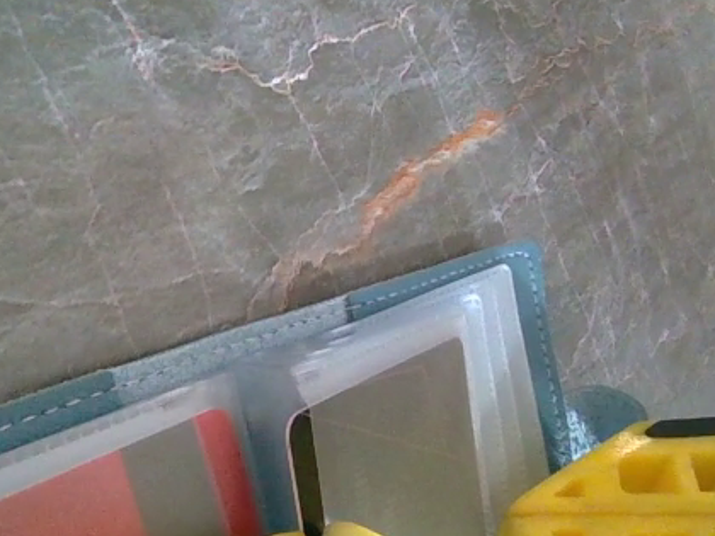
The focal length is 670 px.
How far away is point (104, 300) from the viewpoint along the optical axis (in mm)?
94

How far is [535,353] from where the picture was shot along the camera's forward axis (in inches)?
6.30

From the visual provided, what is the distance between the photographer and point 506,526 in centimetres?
13.0

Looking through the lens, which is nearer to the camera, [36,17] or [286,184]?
[36,17]

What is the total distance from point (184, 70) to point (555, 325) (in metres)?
0.111

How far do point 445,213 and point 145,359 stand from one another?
0.246 feet

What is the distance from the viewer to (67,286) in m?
0.091

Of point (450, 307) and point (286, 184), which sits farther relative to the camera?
point (450, 307)

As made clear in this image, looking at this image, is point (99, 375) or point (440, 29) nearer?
point (99, 375)

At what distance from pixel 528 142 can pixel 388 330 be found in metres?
0.070

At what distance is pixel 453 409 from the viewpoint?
139mm

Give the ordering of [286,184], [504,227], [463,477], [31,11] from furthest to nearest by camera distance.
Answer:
[504,227] → [463,477] → [286,184] → [31,11]

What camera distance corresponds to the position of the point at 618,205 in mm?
199

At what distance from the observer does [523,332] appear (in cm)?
15.8

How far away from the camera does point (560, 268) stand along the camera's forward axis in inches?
6.91

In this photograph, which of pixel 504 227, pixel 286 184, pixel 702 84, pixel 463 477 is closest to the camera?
pixel 286 184

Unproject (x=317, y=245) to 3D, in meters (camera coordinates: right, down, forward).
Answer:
(-0.007, -0.004, 0.122)

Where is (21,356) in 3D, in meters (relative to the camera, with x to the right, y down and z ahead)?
(-0.045, 0.012, 0.085)

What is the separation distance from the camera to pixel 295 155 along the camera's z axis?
4.75 inches

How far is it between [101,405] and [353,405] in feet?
0.150

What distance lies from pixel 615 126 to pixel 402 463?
0.127 m

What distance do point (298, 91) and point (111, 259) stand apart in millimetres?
48

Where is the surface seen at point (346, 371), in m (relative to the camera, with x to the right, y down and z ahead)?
(-0.002, 0.019, 0.119)
